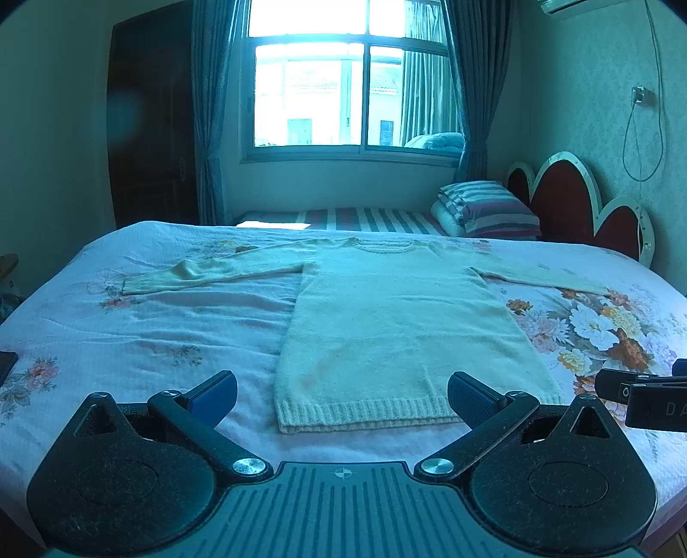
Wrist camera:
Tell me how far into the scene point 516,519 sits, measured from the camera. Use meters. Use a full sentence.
From the lens, point 516,519 is about 0.042 m away.

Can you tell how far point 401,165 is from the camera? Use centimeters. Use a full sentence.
The z-distance from the camera to point 401,165 is 222.7 cm.

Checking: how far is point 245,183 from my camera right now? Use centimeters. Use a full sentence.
Point 245,183 appears at a camera distance of 220.8 cm.

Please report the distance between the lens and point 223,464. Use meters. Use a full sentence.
Point 223,464 has a depth from the camera of 0.062 m.

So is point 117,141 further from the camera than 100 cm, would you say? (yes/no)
Yes.

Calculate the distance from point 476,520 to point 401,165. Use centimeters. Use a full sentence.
Point 401,165 lies at a distance from point 476,520 of about 244.7 cm.

